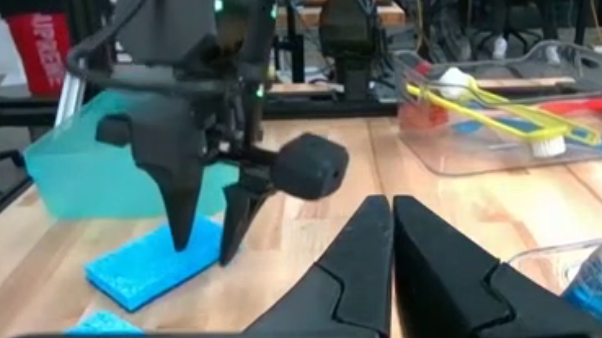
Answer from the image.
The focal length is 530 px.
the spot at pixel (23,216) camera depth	534 mm
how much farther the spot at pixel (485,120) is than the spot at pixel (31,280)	119 mm
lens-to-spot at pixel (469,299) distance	65 mm
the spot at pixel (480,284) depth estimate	68 mm
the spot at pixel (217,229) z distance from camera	473 mm
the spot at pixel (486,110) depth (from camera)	568 mm
